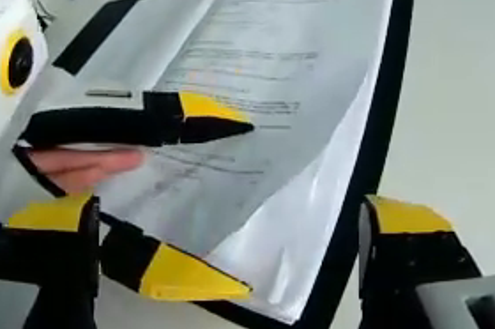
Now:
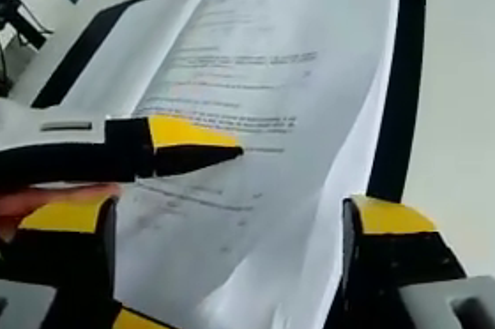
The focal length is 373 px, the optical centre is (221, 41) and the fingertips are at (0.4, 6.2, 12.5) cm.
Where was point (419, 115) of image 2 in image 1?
[400, 110]
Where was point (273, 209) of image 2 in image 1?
[279, 173]
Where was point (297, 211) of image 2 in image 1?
[300, 176]
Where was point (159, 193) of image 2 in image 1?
[177, 161]
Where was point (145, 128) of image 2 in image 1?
[177, 100]
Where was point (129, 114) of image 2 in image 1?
[156, 90]
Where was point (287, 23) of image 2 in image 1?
[294, 27]
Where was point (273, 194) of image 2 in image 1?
[279, 162]
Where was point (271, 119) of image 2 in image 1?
[278, 103]
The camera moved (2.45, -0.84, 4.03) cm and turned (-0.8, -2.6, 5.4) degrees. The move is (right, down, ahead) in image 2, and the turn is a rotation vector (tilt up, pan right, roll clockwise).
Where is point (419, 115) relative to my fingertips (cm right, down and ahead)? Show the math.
Same point in image 1: (400, 110)
Lens distortion: too large to triangulate
Depth by eye ≈ 15.0 cm
Right of the camera ≈ 9.0 cm
Down from the camera ≈ 3.4 cm
Offset = (right, down, depth) - fingertips = (9.0, 3.4, 15.0) - (0.4, 6.2, 12.5) = (8.6, -2.8, 2.5) cm
Between the fingers? no
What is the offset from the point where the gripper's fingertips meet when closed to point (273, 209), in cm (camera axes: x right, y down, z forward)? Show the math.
Same point in image 1: (279, 173)
Lens distortion: too large to triangulate
Depth by eye ≈ 15.0 cm
Right of the camera ≈ 2.2 cm
Down from the camera ≈ 7.3 cm
Offset = (right, down, depth) - fingertips = (2.2, 7.3, 15.0) - (0.4, 6.2, 12.5) = (1.8, 1.1, 2.5) cm
Between the fingers? no
